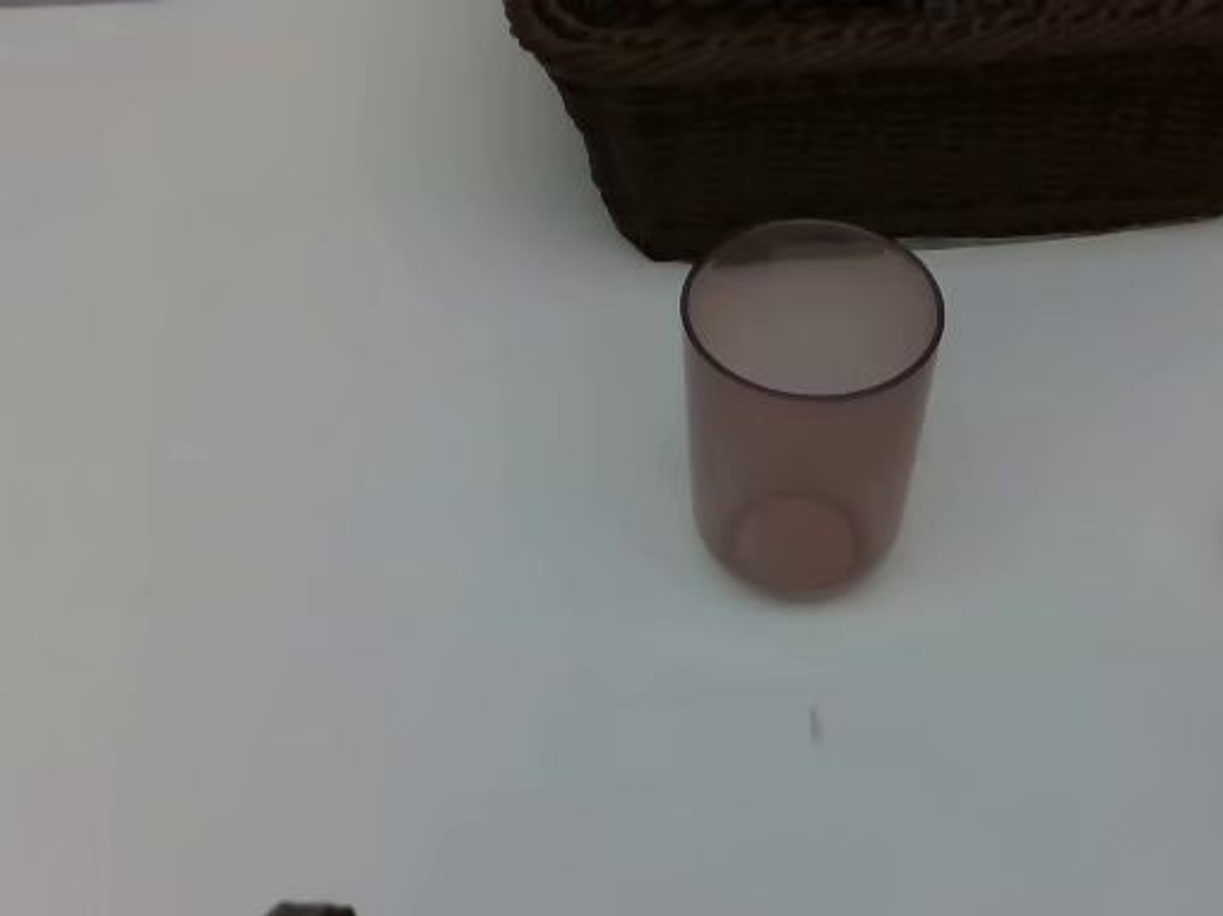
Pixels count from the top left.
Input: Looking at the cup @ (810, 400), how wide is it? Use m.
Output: around 0.062m
